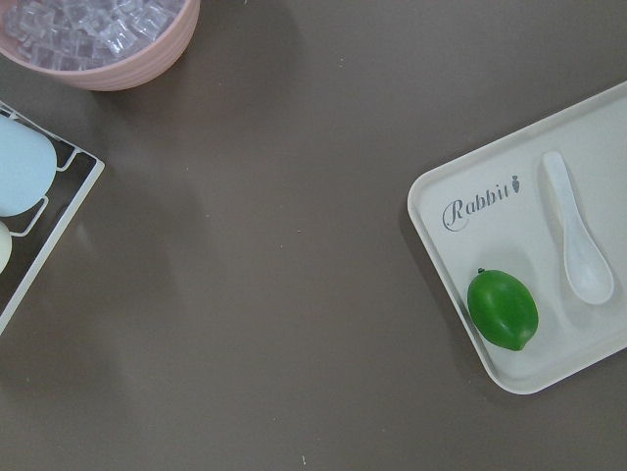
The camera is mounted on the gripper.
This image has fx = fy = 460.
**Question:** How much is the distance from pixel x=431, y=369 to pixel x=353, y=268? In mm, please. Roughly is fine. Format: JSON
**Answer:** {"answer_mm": 116}

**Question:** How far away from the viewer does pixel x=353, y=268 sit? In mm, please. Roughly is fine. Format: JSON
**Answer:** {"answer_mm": 432}

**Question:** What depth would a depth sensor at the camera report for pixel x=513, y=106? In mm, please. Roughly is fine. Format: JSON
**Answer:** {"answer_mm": 458}

